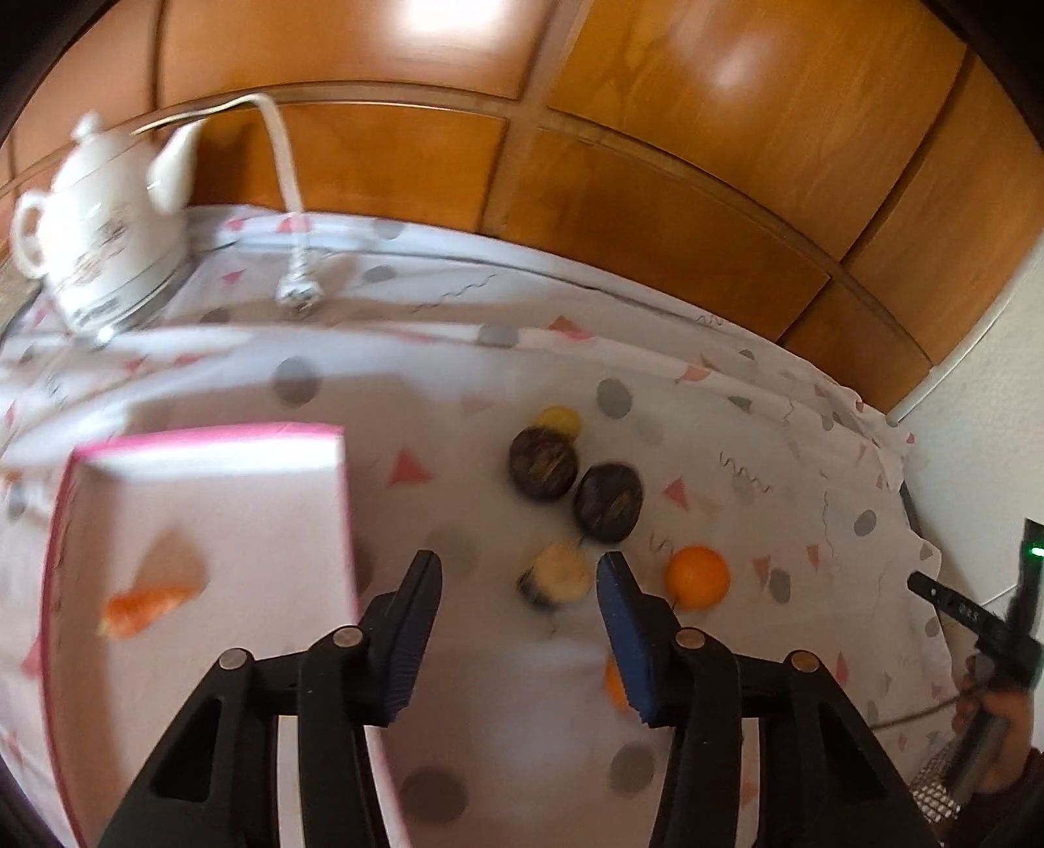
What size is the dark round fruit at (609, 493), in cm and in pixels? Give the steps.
Real size ≈ 4.5 cm
Endpoints: (597, 540), (618, 463)
Size in pixels = √((618 - 597)² + (540 - 463)²) = 80 px
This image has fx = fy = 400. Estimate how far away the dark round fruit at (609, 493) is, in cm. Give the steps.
Depth = focal length × real size / size in pixels = 400 × 4.5 / 80 = 22.5 cm
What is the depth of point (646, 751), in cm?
16.5
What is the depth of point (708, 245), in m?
0.331
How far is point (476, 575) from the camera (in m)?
0.199
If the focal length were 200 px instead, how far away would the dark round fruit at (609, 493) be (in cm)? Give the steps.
Depth = focal length × real size / size in pixels = 200 × 4.5 / 80 = 11.2 cm
